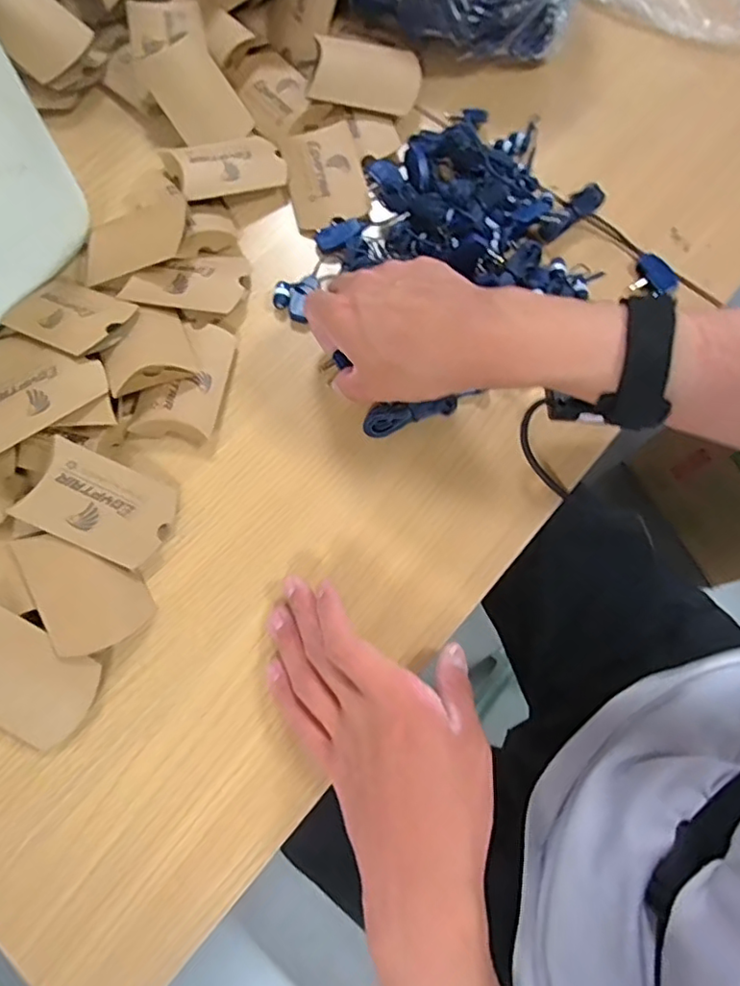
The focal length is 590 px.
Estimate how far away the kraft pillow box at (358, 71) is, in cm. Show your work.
Opposite edges: (315, 67), (420, 89)
Actual size ≈ 8.4 cm
Size in pixels = √((420 - 315)² + (89 - 67)²) = 107 px
Distance from the camera = focal length · actual size / size in pixels = 590 · 8.4 / 107 = 46.3 cm
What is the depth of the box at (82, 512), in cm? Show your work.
Opposite edges: (33, 487), (161, 544)
Actual size ≈ 8.9 cm
Size in pixels = √((161 - 33)² + (544 - 487)²) = 140 px
Distance from the camera = focal length · actual size / size in pixels = 590 · 8.9 / 140 = 37.5 cm
